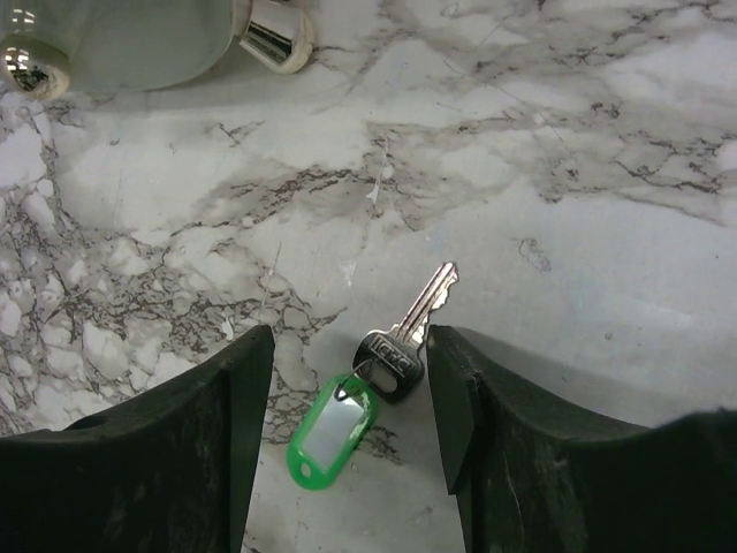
(1) Is the green tag located at column 334, row 429 less than 10 centimetres out from the lens? Answer yes or no.
Solution: No.
(2) I'd like the distance from the camera to the dark-headed key located at column 409, row 328.
Solution: Approx. 15.9 centimetres.
(3) Checking: how far is the point at column 534, row 244 from my camera right now?
Solution: Approx. 14.3 centimetres.
(4) So which is further, the point at column 526, row 322 or the point at column 329, row 259?
Solution: The point at column 329, row 259.
(5) I need to know which is nearer the camera, the point at column 226, row 150 or the point at column 332, row 339.
Solution: The point at column 332, row 339.
(6) Which is the closer of the two, the point at column 264, row 294 or the point at column 476, row 45?
Solution: The point at column 476, row 45.
(7) From the green tag located at column 334, row 429, how far is the point at column 534, row 244?
Solution: Approx. 9.5 centimetres.
